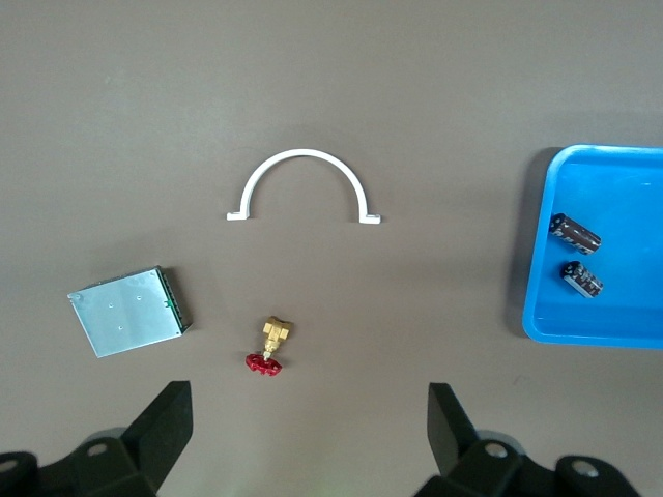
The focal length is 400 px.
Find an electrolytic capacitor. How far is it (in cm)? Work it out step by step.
Pixel: (574, 233)
Edge pixels: (551, 219), (597, 249)
Apparent size = √((597 − 551)² + (249 − 219)²) = 55 px
Physical size ≈ 6.7 cm
Distance = focal length × physical size ÷ apparent size = 400 × 6.7 ÷ 55 = 48.7 cm
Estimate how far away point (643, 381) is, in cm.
58.8
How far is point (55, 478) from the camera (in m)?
0.100
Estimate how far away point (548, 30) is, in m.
0.483
